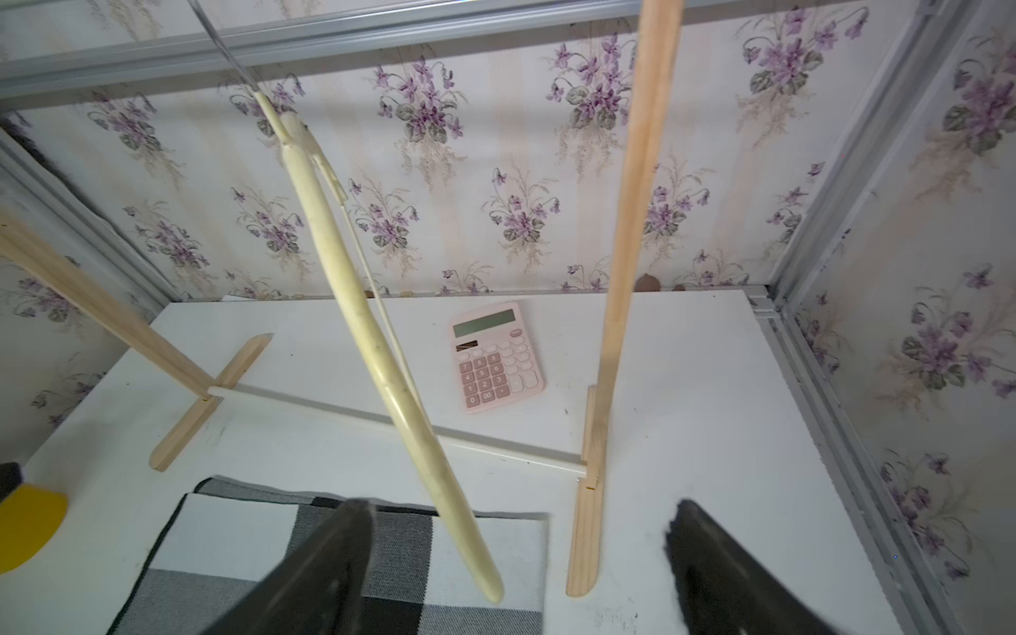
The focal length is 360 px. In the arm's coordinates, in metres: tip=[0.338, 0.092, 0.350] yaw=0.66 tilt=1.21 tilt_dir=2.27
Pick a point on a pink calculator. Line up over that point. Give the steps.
Pink calculator: at (495, 360)
Going straight down, the gripper lands at: (550, 626)
Error right in the image ≈ -0.061 m
Error up in the image ≈ 0.287 m
Image right, in the arm's axes = (cos(yaw), sin(yaw)) = (cos(0.66), sin(0.66)) = (0.790, 0.613)
Image up, in the arm's axes = (-sin(yaw), cos(yaw)) = (-0.613, 0.790)
Move = error right × image right + error up × image up = -0.061 × (0.790, 0.613) + 0.287 × (-0.613, 0.790) = (-0.224, 0.189) m
Goal = tip + move = (0.338, 0.092) + (-0.224, 0.189) = (0.114, 0.281) m
Length of the move = √((-0.224)² + 0.189²) = 0.293 m
Already lined up (within 0.02 m)? 0.293 ≥ 0.02, so no
